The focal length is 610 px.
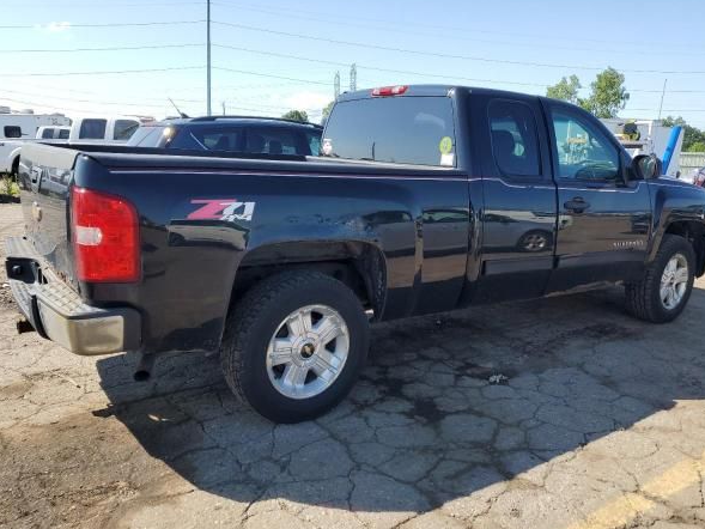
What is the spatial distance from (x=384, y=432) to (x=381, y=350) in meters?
1.36

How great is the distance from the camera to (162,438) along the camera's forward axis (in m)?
3.30

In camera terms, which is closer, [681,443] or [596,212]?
[681,443]

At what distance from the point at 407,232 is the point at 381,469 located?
1.37m

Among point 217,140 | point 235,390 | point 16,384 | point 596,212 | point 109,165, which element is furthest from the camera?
point 217,140

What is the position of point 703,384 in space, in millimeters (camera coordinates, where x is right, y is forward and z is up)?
(2470, 4264, -847)

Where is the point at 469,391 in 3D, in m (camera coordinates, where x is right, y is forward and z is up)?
(0.77, 3.99, -0.84)

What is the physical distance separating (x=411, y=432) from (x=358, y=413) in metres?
0.37

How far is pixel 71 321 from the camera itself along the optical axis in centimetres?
273

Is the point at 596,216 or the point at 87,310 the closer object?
the point at 87,310

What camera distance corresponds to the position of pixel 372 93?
4845 mm

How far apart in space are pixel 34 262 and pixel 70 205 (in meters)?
0.93

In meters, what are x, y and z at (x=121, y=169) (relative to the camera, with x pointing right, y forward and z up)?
(-1.04, 2.75, 0.43)

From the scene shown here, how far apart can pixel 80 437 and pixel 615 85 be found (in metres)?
47.0

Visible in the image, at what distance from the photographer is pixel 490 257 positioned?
413 cm

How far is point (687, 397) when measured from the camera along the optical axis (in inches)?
159

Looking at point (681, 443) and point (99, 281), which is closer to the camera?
point (99, 281)

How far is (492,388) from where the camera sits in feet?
13.3

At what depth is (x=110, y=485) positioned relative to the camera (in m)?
2.85

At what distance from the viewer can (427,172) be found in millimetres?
3749

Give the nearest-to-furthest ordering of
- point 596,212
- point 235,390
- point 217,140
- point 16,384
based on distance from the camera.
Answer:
point 235,390
point 16,384
point 596,212
point 217,140

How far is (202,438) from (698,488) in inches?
99.6

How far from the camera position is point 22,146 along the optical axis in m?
3.92
